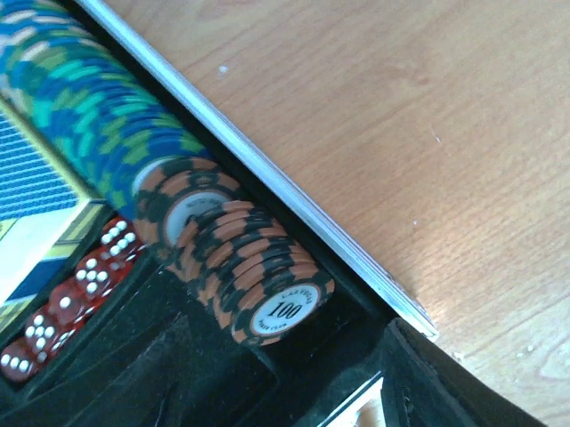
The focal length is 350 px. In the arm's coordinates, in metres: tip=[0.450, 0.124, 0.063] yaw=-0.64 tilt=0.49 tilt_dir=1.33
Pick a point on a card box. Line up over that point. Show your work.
Card box: at (36, 195)
Where the gripper would land: (302, 308)
Gap right in the picture: about -0.104 m
Gap up in the picture: about 0.038 m
Picture right, in the arm's axes = (cos(yaw), sin(yaw)) = (cos(-0.64), sin(-0.64)) = (0.802, -0.597)
Picture up, in the arm's axes = (-sin(yaw), cos(yaw)) = (0.597, 0.802)
Move = gap right * picture right + gap up * picture up = -0.104 * (0.802, -0.597) + 0.038 * (0.597, 0.802) = (-0.061, 0.093) m
New position = tip + move = (0.450, 0.124) + (-0.061, 0.093) = (0.389, 0.217) m
Distance to move = sqrt((-0.061)^2 + 0.093^2) = 0.111 m
Lined up before the move (within 0.02 m)? 0.111 >= 0.02, so no
